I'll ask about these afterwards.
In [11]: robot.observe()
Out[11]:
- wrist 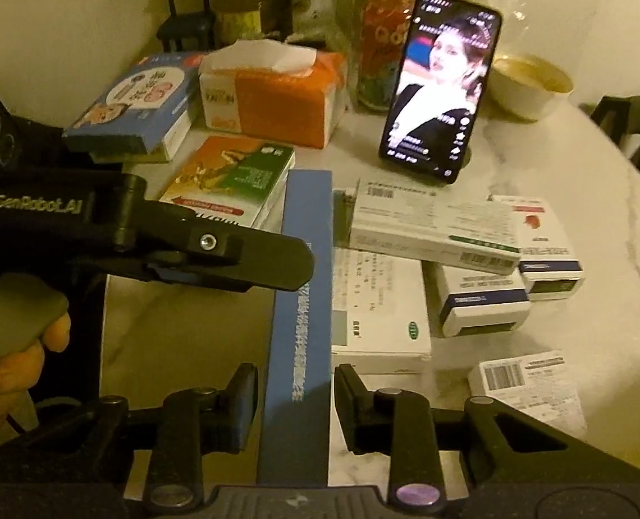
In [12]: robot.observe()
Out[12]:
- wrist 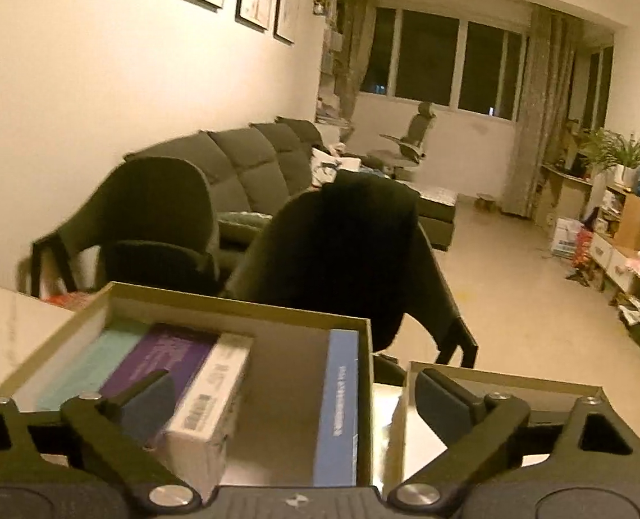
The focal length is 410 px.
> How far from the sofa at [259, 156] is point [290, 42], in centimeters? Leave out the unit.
136.5
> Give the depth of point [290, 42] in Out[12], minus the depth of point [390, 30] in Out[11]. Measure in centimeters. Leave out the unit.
251.2
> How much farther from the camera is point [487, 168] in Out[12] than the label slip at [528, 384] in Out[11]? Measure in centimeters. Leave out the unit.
406.2
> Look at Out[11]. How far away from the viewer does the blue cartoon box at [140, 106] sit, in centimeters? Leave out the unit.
35.6
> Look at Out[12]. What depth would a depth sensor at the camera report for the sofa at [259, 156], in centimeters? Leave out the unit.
208.0
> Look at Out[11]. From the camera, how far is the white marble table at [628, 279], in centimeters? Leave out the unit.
30.1
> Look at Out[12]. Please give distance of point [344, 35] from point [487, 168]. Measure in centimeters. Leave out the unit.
209.8
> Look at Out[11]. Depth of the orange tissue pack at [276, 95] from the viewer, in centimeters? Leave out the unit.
35.6
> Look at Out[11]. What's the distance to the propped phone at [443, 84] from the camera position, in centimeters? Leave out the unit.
32.1
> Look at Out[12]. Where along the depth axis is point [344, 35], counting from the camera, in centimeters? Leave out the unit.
405.9
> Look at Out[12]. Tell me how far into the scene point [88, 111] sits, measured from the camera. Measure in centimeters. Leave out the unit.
106.1
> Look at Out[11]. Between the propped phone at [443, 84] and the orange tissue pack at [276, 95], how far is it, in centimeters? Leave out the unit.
14.6
